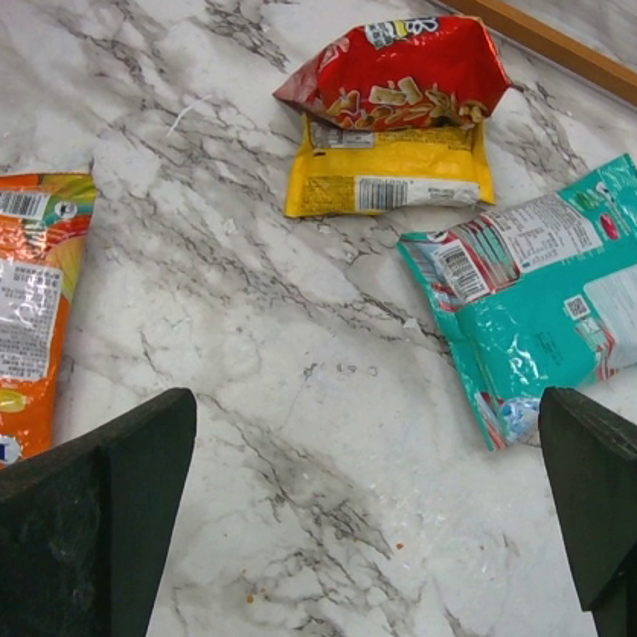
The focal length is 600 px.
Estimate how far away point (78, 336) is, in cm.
32.7
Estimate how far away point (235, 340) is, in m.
0.339
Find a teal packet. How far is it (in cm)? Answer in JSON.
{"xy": [560, 299], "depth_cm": 33.8}
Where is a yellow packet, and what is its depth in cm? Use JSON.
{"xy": [392, 183], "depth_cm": 35.2}
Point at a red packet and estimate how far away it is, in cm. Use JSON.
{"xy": [400, 78], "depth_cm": 31.2}
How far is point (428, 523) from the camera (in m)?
0.328
